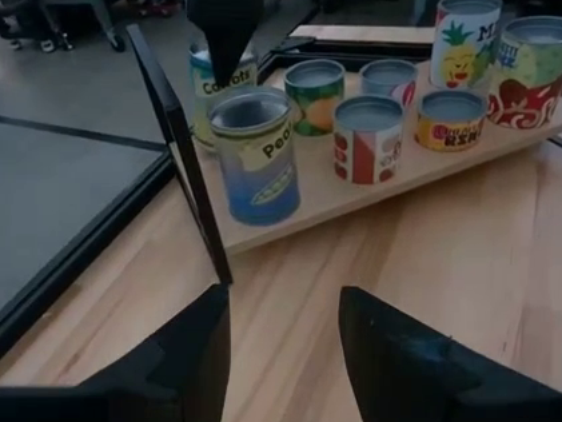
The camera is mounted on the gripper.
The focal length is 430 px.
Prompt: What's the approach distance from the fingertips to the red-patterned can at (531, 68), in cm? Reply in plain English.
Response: Looking down the gripper's axis, the fingertips are behind the red-patterned can at (531, 68) by 31.4 centimetres.

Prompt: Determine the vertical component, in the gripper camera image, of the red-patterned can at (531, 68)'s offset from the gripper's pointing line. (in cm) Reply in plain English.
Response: In end-effector coordinates, the vertical delta from the gripper's pointing axis to the red-patterned can at (531, 68) is 6.5 centimetres up.

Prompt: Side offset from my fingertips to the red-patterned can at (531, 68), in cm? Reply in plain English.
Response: Lining my fingers up with the red-patterned can at (531, 68) takes a sideways move of 23.7 centimetres right.

